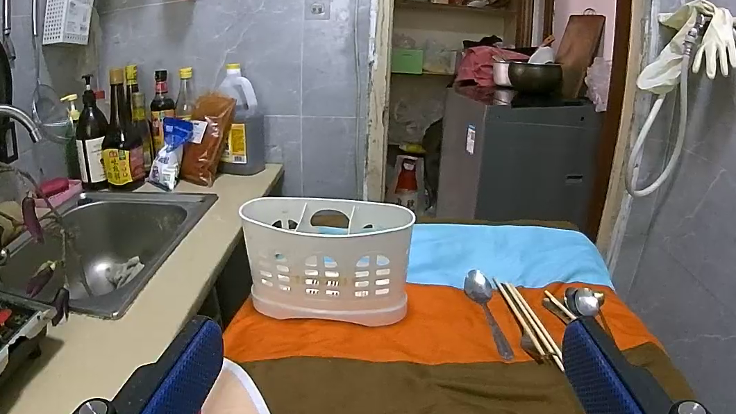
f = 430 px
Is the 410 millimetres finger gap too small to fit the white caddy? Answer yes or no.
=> no
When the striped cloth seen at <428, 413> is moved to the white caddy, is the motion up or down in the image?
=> up
